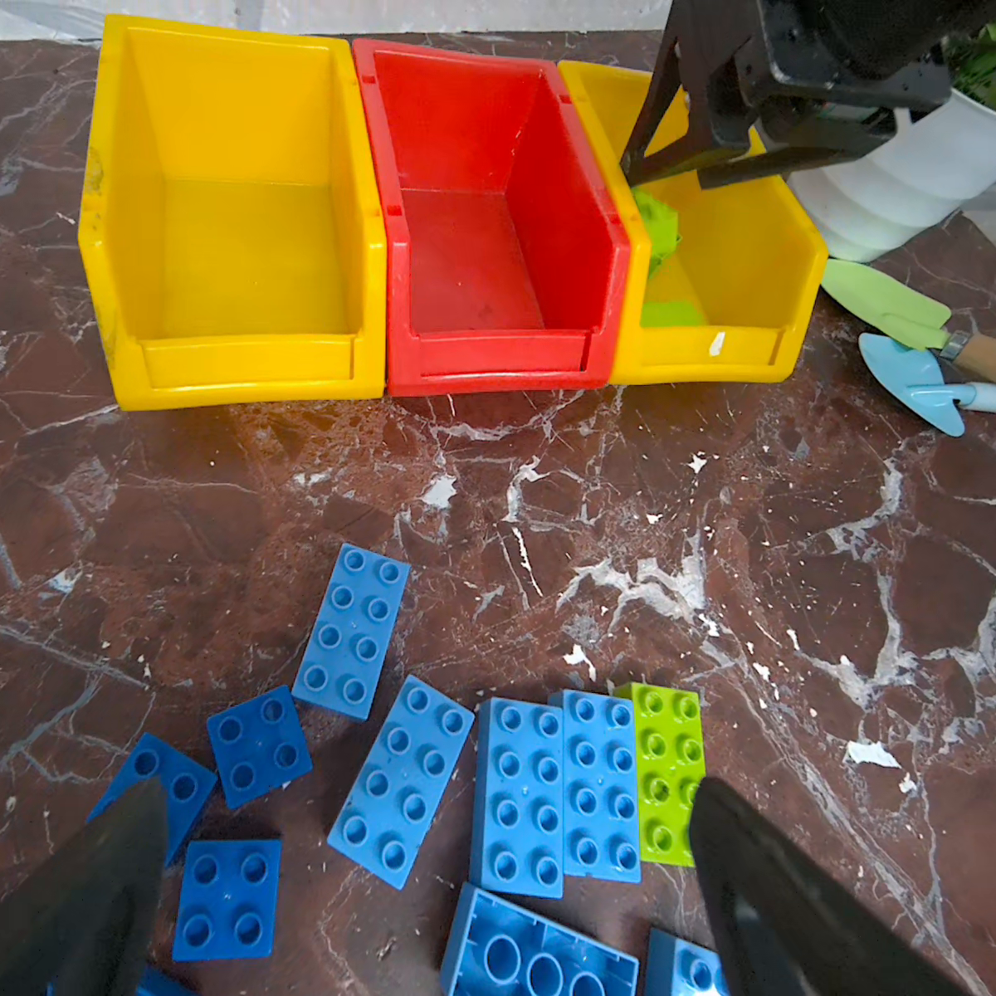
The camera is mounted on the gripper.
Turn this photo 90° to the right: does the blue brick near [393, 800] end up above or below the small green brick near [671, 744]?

Above

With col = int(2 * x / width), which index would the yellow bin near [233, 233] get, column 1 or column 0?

Column 0

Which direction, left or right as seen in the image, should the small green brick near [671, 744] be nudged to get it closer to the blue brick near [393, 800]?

Left

